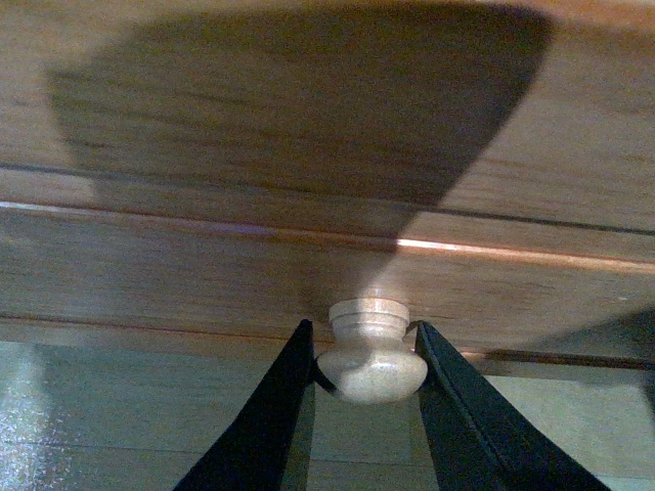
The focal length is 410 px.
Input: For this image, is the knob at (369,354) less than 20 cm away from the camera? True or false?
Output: true
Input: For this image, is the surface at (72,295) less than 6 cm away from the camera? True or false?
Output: false
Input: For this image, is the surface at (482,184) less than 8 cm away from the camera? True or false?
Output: true
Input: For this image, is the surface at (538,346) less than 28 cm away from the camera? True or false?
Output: true
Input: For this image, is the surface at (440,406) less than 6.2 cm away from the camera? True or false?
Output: false
